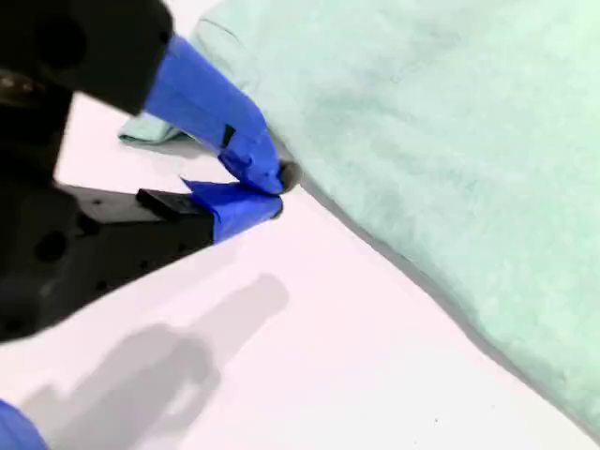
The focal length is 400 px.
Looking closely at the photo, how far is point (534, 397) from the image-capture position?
0.115 m

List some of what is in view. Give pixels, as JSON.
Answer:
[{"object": "sleeve", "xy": [149, 130]}]

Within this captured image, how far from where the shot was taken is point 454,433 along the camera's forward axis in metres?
0.113

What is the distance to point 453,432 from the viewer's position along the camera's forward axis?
11.3 cm
